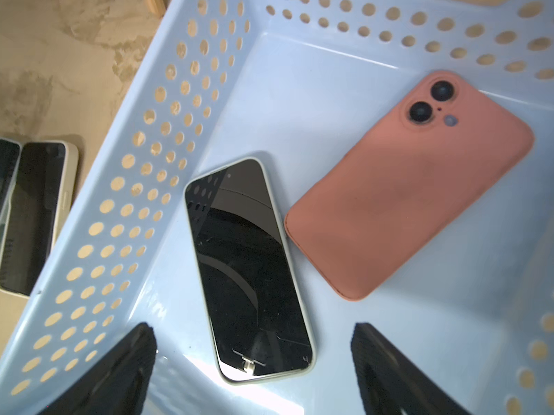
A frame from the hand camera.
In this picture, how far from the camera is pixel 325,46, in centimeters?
The depth is 19.6 centimeters.

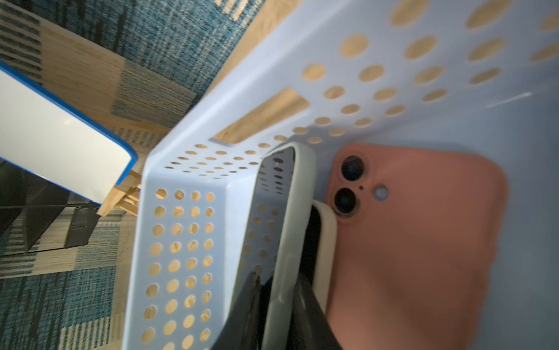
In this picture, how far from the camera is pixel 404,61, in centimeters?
The depth is 6.9 centimeters.

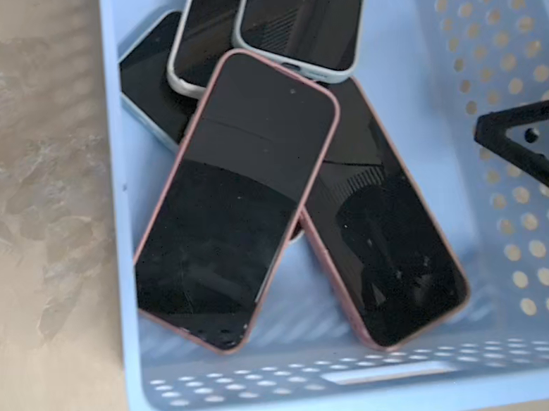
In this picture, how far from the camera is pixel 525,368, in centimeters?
The depth is 25.8 centimeters.

